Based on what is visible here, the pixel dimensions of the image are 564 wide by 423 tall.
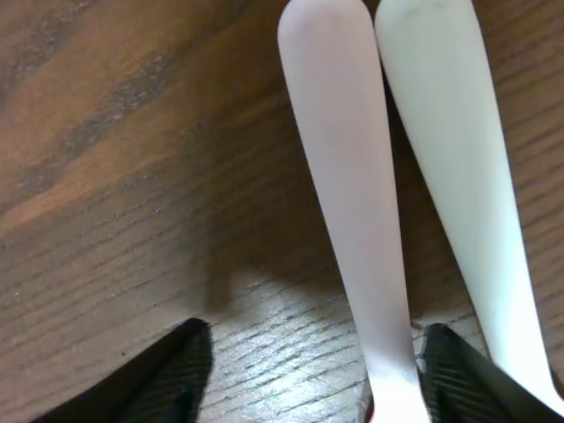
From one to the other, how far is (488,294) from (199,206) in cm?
7.7

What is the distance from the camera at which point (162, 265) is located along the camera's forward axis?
111 mm

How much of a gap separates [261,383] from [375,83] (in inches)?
3.37

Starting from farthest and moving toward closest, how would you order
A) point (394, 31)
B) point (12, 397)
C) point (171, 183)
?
point (12, 397) > point (171, 183) > point (394, 31)

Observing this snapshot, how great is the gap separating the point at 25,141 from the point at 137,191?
0.109 ft

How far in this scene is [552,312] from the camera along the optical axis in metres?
0.096

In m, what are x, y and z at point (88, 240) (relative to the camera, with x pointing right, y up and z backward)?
(-0.052, -0.008, -0.113)

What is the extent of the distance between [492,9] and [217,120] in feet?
0.229

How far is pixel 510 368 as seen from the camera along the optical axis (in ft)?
0.321

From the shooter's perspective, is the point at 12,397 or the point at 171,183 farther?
the point at 12,397

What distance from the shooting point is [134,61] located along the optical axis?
102 millimetres

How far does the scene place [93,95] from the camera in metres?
0.105

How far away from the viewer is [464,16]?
3.29 inches

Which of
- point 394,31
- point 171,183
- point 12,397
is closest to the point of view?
point 394,31

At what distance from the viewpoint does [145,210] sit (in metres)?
0.109

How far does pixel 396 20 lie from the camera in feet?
0.279

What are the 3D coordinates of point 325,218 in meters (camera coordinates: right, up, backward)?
(0.011, -0.002, -0.100)

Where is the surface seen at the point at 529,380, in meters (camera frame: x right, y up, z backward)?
(0.064, -0.044, -0.097)

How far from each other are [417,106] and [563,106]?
0.035m

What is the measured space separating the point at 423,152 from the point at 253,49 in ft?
0.157

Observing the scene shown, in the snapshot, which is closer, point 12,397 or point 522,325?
point 522,325

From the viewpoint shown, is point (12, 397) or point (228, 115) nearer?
point (228, 115)

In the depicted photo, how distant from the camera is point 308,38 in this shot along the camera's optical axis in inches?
3.50
